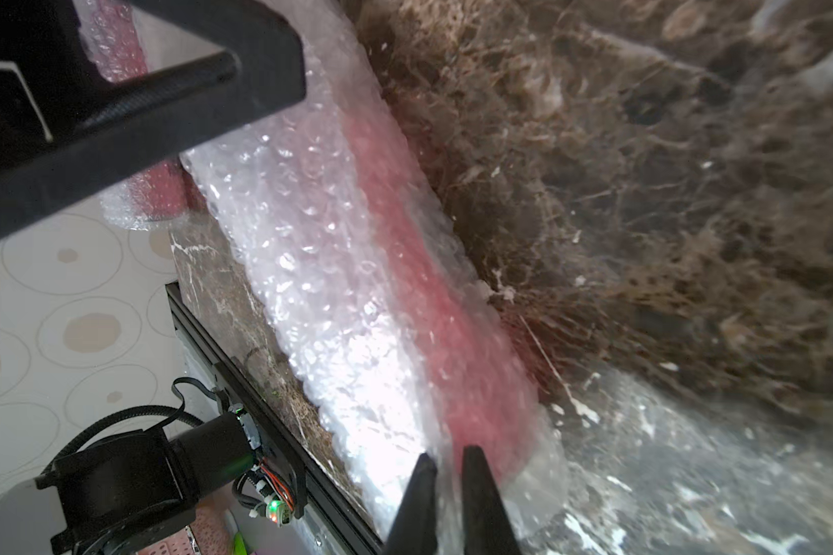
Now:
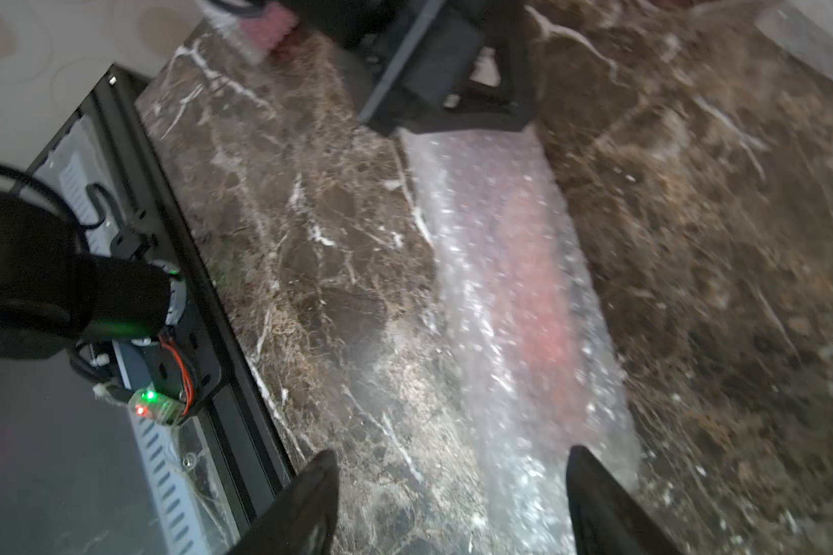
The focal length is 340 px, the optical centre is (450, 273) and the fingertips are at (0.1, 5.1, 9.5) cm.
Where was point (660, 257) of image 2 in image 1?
[460, 110]
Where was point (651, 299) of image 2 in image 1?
[483, 174]
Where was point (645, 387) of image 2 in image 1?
[540, 291]
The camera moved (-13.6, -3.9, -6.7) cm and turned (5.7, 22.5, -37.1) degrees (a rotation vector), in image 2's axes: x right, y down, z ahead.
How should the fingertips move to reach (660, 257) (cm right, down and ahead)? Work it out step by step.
In image 1: (460, 110)
Lens distortion: small
Without the rotation = (460, 110) rotated by (-5.7, -22.5, 37.1) degrees = (419, 143)
Shift in x = 419 - 660 = -241 px
Pixels from centre = 419 - 450 = -31 px
Depth = (focal length * move right - pixels from centre * move ahead) / shift = (340 * (-13.6) - (-31) * (-6.7)) / (-241) = (-4624 - 207.7) / (-241) = -4831.7 / (-241) = 20.0 cm
Right of the camera = (x - centre x) * depth / focal length = (660 - 450) * 20.0 / 340 = 12.4 cm
Down from the camera = (y - centre y) * depth / focal length = (257 - 273) * 20.0 / 340 = -0.9 cm
From the fingertips = (right, down, depth) - fingertips = (12.4, -0.9, 20.0) - (0.1, 5.1, 9.5) = (12.3, -6.0, 10.5) cm
Would closing now pinch that exact spot? no
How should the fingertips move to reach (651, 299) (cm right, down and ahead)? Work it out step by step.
In image 1: (483, 174)
Lens distortion: small
Without the rotation = (483, 174) rotated by (-5.7, -22.5, 37.1) degrees = (400, 205)
Shift in x = 400 - 651 = -251 px
Pixels from centre = 400 - 450 = -50 px
Depth = (focal length * move right - pixels from centre * move ahead) / shift = (340 * (-13.6) - (-50) * (-6.7)) / (-251) = (-4624 - 335) / (-251) = -4959 / (-251) = 19.8 cm
Right of the camera = (x - centre x) * depth / focal length = (651 - 450) * 19.8 / 340 = 11.7 cm
Down from the camera = (y - centre y) * depth / focal length = (299 - 273) * 19.8 / 340 = 1.5 cm
From the fingertips = (right, down, depth) - fingertips = (11.7, 1.5, 19.8) - (0.1, 5.1, 9.5) = (11.6, -3.6, 10.3) cm
Would closing now pinch that exact spot? no
